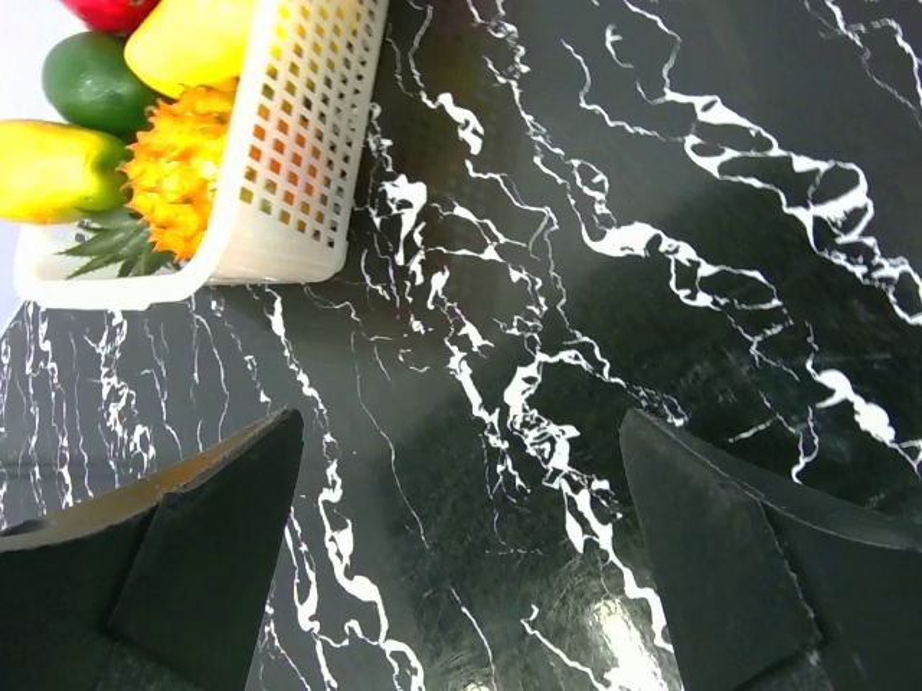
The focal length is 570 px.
[request] How far forward of the tool tip is the pineapple seen at 182,166, along the tool axis? Write numbers in words.
[reply] One hundred sixty-six millimetres.
[request] Give me the side offset to the pineapple seen at 182,166, measured from the fingertips. Write numbers in words.
[reply] One hundred thirty-seven millimetres to the left.
